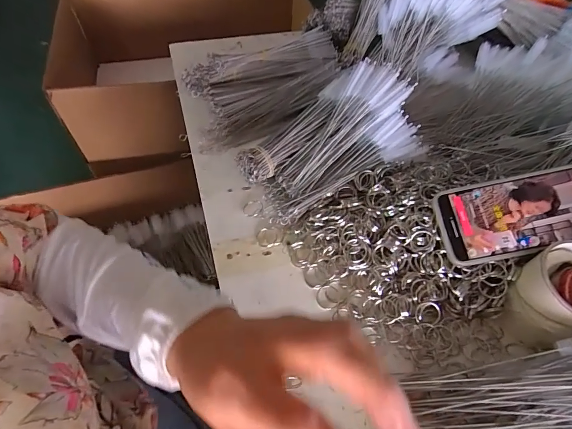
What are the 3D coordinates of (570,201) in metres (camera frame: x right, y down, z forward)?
(0.281, -0.012, 0.349)

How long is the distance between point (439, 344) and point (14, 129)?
2210mm

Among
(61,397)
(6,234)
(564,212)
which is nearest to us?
(61,397)

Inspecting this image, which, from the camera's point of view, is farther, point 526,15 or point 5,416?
point 526,15

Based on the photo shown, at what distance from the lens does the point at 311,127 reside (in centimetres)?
44.7

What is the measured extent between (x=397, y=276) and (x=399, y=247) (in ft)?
0.099

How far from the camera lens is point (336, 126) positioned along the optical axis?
447 mm

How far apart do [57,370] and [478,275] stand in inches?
14.50

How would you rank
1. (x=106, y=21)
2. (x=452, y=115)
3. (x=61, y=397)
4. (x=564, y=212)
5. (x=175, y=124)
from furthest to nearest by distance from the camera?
(x=106, y=21) > (x=175, y=124) > (x=452, y=115) > (x=564, y=212) > (x=61, y=397)

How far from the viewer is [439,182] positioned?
0.409 metres

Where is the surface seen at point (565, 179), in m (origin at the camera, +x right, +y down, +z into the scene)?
(0.283, -0.036, 0.357)

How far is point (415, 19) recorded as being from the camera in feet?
1.772

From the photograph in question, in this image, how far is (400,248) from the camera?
37.6cm

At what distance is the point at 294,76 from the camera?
559 millimetres

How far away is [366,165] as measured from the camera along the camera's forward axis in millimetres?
431

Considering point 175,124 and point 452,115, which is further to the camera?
point 175,124

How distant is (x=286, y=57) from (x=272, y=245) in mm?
330

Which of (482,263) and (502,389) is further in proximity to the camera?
(482,263)

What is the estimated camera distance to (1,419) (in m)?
0.177

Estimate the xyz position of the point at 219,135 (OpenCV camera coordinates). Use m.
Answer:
(-0.093, -0.110, 0.490)

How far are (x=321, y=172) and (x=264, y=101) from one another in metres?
0.160

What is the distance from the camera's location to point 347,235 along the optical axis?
38.8cm

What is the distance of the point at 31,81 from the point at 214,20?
123.0cm
